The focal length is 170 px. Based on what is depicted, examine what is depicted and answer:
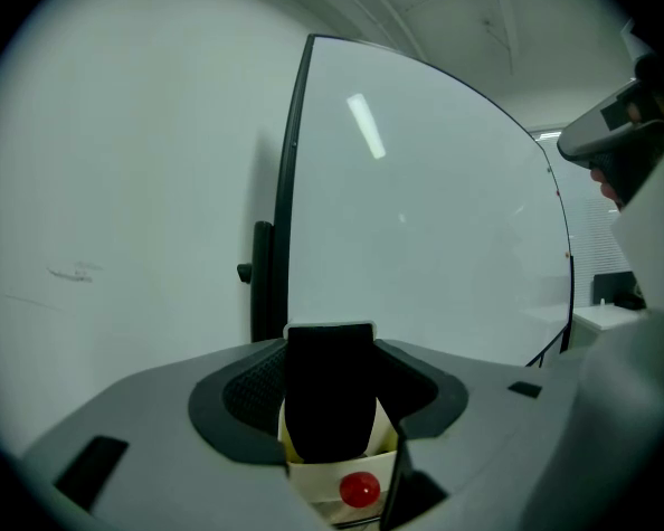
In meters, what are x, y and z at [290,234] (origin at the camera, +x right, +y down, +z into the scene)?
(-0.048, -0.035, 0.186)

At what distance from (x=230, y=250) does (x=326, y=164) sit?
0.253 meters

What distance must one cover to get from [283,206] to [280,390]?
6.96 inches

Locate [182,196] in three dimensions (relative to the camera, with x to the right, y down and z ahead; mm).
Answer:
(-352, -161, 300)

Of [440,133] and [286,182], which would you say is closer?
[286,182]

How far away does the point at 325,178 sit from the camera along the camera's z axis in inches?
7.80

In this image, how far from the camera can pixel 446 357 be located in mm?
59

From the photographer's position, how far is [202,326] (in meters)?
0.290

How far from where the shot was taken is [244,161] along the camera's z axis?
0.326m

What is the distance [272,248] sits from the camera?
0.590ft

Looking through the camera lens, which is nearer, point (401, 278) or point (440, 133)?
point (401, 278)

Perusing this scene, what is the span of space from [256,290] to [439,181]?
0.309m

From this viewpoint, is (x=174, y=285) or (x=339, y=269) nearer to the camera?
(x=339, y=269)

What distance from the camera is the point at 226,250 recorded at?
31.1cm

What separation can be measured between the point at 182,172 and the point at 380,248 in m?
0.492

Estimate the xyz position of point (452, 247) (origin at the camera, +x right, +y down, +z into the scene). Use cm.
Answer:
(18.3, -2.6, 22.6)

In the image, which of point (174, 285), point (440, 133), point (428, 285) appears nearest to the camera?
point (428, 285)

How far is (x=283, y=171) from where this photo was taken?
0.187m

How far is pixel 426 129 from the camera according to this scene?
9.29 inches

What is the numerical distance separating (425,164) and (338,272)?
0.225 metres

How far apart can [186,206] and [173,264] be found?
0.135 metres

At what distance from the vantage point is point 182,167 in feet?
0.994

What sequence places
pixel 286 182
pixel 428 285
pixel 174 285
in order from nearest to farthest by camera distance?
pixel 286 182, pixel 428 285, pixel 174 285
